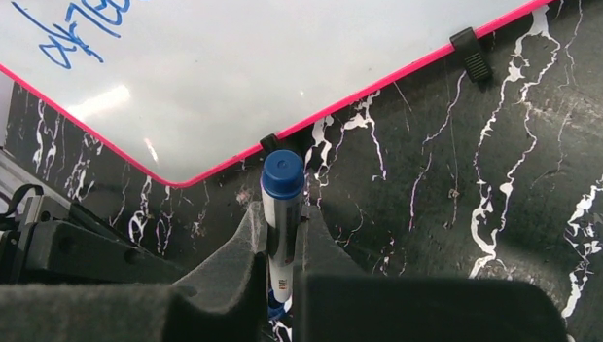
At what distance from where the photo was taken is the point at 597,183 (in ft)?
0.736

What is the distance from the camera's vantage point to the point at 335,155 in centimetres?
32.1

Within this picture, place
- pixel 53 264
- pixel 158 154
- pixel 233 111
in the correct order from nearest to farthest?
pixel 53 264 < pixel 233 111 < pixel 158 154

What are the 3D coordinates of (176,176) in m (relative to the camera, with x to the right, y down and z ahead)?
(-0.111, 0.005, 0.376)

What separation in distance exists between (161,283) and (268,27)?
15.7cm

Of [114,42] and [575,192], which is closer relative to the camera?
[575,192]

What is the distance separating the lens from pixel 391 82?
270mm

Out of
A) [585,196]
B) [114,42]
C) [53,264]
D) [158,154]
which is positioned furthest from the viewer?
[158,154]

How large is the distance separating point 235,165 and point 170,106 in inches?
3.45

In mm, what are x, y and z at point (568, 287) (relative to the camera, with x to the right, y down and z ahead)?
(149, 65, 232)

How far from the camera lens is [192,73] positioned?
28.7 cm

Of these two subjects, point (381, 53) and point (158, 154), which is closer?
point (381, 53)

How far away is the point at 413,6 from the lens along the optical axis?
0.756 ft

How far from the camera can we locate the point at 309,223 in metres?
0.119

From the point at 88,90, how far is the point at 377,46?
21.4 cm

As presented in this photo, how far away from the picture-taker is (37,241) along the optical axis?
18.6 cm

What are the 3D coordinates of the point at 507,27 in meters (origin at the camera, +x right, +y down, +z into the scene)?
(0.126, -0.088, 0.252)

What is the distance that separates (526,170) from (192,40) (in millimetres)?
220

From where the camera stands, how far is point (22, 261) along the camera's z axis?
0.181 m

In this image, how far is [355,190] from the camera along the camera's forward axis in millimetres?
310

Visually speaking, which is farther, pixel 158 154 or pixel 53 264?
pixel 158 154

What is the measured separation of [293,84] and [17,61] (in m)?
0.200

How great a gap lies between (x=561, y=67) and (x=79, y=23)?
0.971ft
